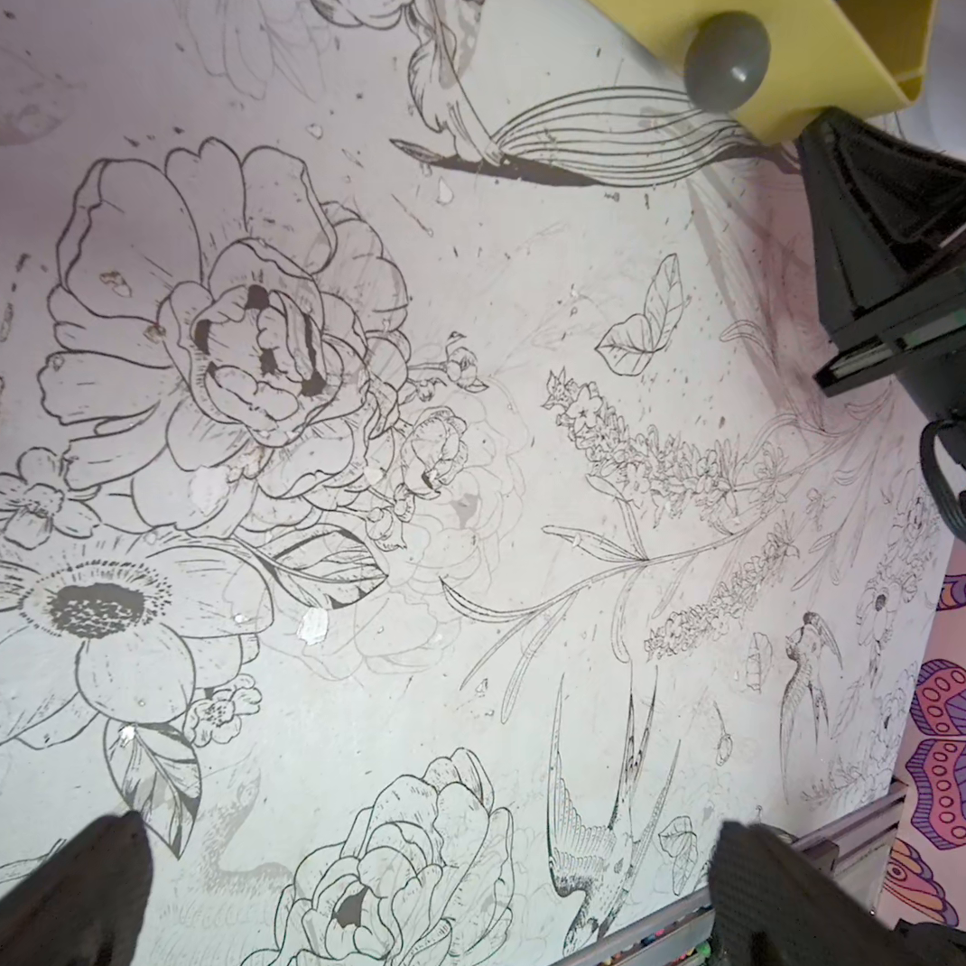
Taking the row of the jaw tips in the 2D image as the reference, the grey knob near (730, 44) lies above it.
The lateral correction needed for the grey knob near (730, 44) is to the right.
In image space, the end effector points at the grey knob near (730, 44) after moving up.
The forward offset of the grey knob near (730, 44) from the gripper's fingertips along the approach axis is 203 mm.
